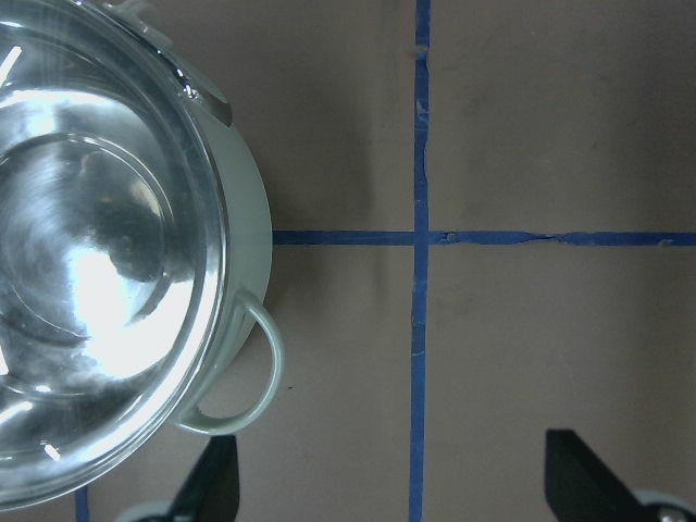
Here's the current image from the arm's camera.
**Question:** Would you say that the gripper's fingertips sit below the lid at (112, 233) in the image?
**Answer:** yes

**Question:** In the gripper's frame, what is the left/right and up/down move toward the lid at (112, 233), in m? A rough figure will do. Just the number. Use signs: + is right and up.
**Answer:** [-0.16, 0.06]

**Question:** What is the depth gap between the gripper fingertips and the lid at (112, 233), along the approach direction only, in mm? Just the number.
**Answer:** 158

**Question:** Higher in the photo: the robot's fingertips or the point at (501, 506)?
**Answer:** the robot's fingertips

